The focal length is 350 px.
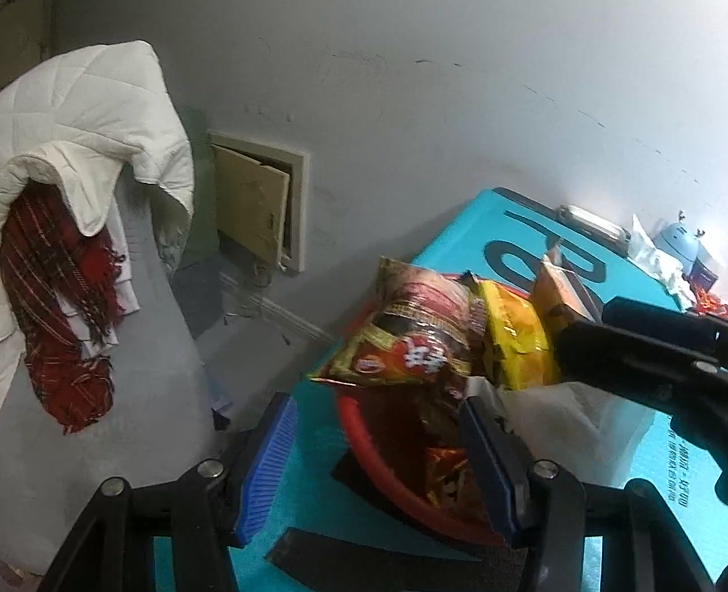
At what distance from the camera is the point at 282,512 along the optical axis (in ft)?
0.499

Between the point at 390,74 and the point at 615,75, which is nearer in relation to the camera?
the point at 615,75

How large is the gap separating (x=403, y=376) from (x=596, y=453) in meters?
0.085

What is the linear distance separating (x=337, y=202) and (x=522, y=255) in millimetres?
534

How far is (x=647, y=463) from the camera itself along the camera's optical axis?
7.63 inches

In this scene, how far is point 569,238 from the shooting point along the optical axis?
1.498ft

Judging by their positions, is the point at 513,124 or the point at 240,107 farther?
the point at 240,107

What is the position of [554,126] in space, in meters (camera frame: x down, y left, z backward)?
(-0.301, -0.327, -0.490)

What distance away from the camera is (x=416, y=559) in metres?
0.145

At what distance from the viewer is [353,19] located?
1.801 feet

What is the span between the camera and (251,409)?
3.280 ft

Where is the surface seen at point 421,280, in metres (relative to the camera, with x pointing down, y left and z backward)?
(-0.007, -0.026, -0.157)

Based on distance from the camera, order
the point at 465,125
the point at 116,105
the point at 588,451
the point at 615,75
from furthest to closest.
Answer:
1. the point at 465,125
2. the point at 615,75
3. the point at 116,105
4. the point at 588,451

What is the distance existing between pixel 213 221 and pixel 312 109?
45.3 centimetres

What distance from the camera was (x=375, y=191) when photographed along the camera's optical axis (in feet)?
2.478

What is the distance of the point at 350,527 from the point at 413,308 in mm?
119

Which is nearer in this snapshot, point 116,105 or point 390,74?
point 116,105

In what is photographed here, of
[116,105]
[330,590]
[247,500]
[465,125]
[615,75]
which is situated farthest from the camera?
[465,125]

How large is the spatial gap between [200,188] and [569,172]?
0.867 m

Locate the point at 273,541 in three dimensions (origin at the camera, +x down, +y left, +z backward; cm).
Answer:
(12.2, 4.7, -13.9)

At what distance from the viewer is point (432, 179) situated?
671 mm

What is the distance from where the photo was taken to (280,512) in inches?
5.97

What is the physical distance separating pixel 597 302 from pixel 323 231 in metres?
0.692
